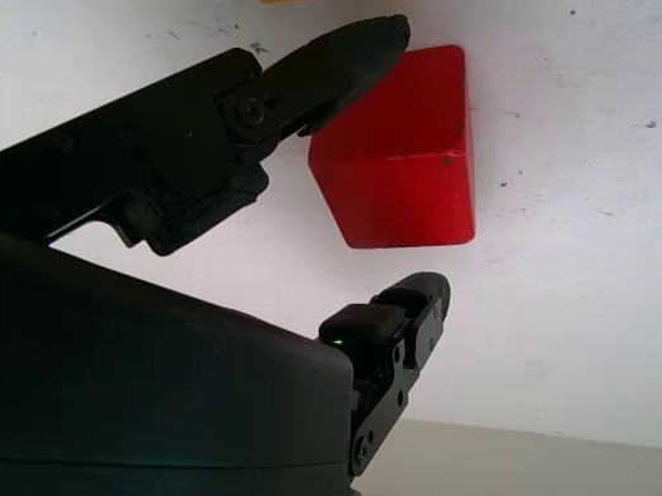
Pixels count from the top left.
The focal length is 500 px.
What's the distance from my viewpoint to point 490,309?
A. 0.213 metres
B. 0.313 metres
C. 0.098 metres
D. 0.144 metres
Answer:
B.
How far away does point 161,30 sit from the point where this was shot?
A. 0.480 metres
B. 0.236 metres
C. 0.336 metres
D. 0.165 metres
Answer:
D.
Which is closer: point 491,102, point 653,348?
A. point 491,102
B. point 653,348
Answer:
A.
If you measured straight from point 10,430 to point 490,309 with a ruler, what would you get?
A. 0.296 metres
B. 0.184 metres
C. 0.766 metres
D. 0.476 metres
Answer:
A.
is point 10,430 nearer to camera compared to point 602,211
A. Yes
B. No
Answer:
A.
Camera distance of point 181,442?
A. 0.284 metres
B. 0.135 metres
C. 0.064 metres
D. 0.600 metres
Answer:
C.
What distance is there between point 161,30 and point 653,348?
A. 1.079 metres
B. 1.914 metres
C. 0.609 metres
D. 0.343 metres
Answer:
D.
